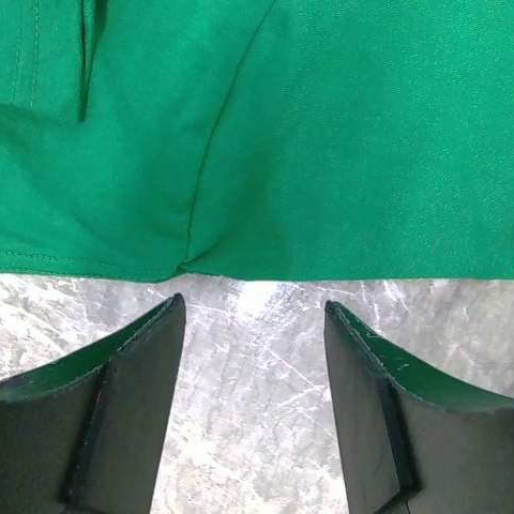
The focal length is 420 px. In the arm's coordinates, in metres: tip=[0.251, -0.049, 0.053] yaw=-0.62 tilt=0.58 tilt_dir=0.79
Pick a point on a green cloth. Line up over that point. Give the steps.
Green cloth: at (130, 139)
Spot straight below the gripper: (247, 269)
Error right in the image: about -0.047 m
Error up in the image: about 0.057 m
Image right, in the arm's axes = (cos(yaw), sin(yaw)) = (cos(-0.62), sin(-0.62)) = (0.814, -0.581)
Image up, in the arm's axes = (-sin(yaw), cos(yaw)) = (0.581, 0.814)
Move = error right * image right + error up * image up = -0.047 * (0.814, -0.581) + 0.057 * (0.581, 0.814) = (-0.005, 0.074) m
Target = tip + move = (0.251, -0.049) + (-0.005, 0.074) = (0.246, 0.025) m
Length of the move = sqrt((-0.005)^2 + 0.074^2) = 0.074 m
Lined up already (within 0.02 m)? 0.074 >= 0.02, so no
